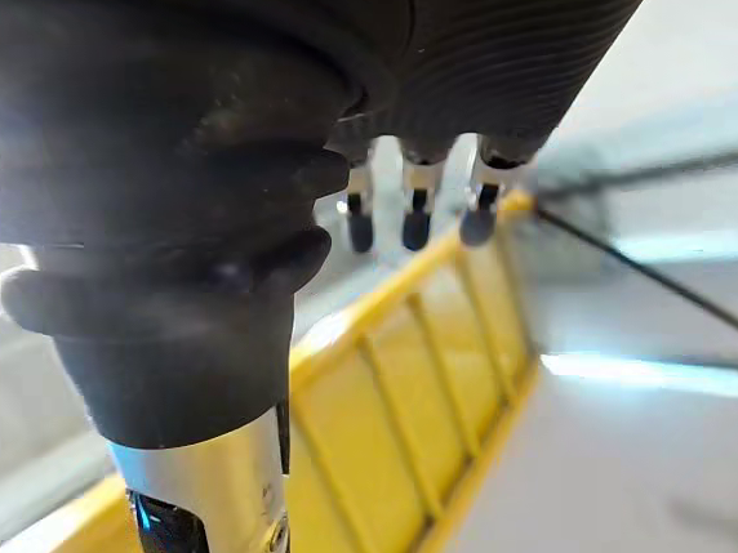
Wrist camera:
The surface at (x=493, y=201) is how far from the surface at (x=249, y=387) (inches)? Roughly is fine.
5 inches.

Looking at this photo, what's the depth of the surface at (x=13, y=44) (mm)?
39 millimetres.

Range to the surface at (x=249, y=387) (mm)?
68 millimetres.

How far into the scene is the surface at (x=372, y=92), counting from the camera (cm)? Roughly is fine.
8 centimetres.

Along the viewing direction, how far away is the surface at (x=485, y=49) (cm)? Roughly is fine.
8 centimetres.

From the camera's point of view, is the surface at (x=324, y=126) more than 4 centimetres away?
Yep.

